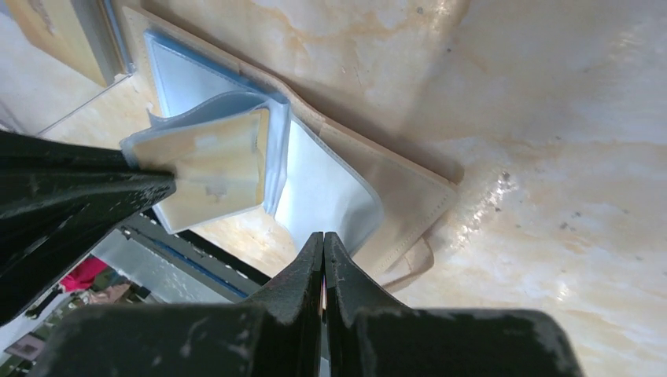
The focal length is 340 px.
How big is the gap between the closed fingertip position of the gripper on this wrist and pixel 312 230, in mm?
45

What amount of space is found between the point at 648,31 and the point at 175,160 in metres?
0.151

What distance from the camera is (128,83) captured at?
20.0cm

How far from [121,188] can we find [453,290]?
0.542 feet

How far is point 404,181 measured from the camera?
14.1 cm

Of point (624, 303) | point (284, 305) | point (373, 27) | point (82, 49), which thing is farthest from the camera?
point (82, 49)

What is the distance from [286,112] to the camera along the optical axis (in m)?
0.146

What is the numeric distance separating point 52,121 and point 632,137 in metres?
0.424

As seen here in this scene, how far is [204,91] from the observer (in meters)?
0.160

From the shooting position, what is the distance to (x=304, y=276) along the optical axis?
92 millimetres

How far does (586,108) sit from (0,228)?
17.1cm

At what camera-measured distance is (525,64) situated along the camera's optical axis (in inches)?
3.57

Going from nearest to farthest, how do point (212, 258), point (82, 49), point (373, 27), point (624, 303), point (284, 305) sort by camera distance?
point (284, 305) → point (373, 27) → point (624, 303) → point (82, 49) → point (212, 258)

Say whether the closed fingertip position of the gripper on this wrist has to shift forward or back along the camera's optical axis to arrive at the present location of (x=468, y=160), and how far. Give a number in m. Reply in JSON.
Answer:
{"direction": "back", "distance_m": 0.027}

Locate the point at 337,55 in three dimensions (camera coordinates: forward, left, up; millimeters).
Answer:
(117, -1, 47)

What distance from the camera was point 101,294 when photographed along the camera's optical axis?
2812 millimetres

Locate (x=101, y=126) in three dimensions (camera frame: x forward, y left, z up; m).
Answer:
(0.269, 0.185, 0.051)

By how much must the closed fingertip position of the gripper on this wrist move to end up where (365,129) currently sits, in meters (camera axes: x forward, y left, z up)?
(-0.014, -0.016, 0.045)

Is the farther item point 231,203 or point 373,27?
point 231,203

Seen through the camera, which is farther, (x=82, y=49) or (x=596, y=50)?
(x=82, y=49)

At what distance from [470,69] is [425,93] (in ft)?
0.054

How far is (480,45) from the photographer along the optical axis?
0.305 ft

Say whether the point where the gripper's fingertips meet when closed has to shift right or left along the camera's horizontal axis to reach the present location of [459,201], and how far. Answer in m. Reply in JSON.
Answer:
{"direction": "right", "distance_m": 0.055}

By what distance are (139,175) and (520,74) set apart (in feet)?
0.438

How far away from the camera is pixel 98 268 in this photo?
2532 mm

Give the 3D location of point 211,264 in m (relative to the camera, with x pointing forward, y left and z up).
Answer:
(0.400, 0.144, -0.087)

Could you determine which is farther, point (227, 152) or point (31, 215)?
point (227, 152)
